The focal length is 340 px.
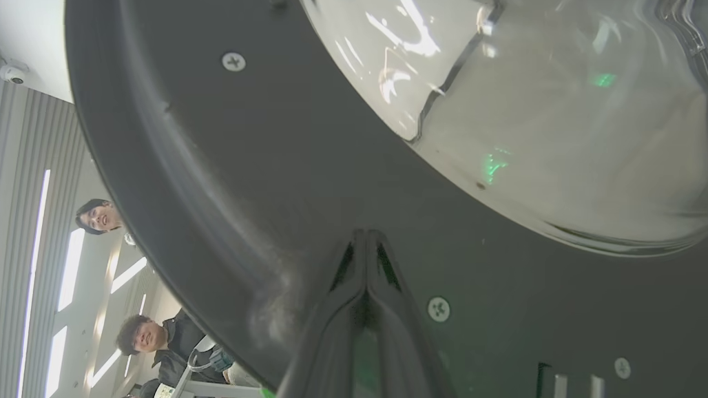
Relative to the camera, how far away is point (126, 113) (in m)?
0.114

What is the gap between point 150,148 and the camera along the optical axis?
11.3 centimetres

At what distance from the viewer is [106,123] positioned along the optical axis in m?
0.111

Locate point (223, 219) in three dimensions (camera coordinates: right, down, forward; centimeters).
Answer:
(-4.3, 0.7, 11.3)

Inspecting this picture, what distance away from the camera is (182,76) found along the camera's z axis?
12.3 centimetres

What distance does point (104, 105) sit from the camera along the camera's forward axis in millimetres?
113

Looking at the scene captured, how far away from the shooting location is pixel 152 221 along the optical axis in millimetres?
106

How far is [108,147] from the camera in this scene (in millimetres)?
109

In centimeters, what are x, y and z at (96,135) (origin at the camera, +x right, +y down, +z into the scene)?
(-8.5, -2.1, 11.0)

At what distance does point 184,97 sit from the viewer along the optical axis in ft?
0.394

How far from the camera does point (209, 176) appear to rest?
0.374ft

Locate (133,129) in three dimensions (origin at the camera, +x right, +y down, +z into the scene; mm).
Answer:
(-74, -24, 113)
